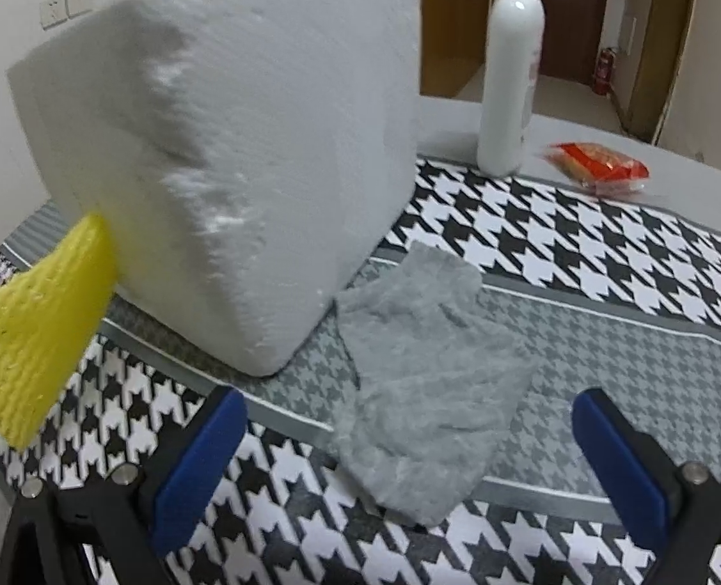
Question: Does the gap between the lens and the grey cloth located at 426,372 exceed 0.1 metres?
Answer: yes

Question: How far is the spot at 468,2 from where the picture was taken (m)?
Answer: 2.070 metres

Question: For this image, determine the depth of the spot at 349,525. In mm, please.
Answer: 130 millimetres

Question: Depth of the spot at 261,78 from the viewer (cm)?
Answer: 10.3 centimetres

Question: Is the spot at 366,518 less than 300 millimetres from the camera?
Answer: yes

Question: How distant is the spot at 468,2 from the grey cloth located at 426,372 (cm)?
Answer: 285.3 centimetres

